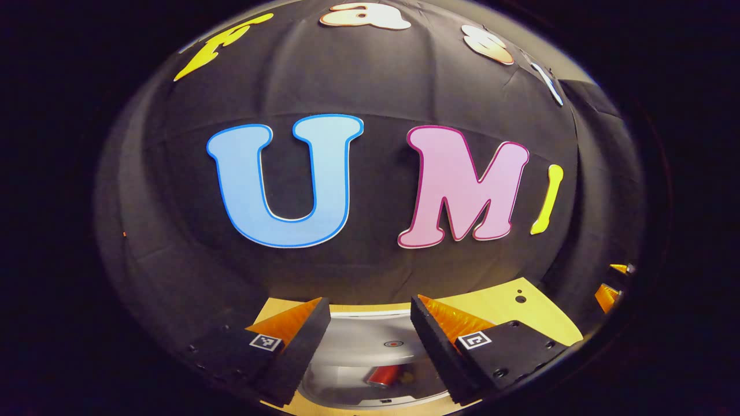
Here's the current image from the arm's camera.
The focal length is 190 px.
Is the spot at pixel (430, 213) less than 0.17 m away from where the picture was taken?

no

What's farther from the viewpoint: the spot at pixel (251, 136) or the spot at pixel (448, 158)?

the spot at pixel (448, 158)

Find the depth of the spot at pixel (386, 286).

0.509 m

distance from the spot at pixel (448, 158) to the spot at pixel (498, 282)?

0.647 m

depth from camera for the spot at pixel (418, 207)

0.391 m

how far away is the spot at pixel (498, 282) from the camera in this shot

0.588 m

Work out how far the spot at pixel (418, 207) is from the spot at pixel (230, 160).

0.423 m

